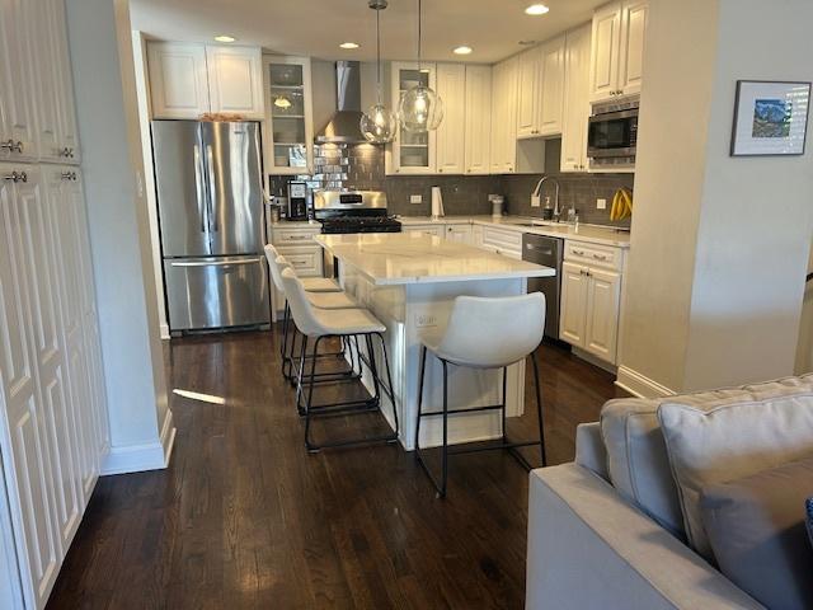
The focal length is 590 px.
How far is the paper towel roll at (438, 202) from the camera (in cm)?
636.3
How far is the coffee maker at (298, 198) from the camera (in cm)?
585.2
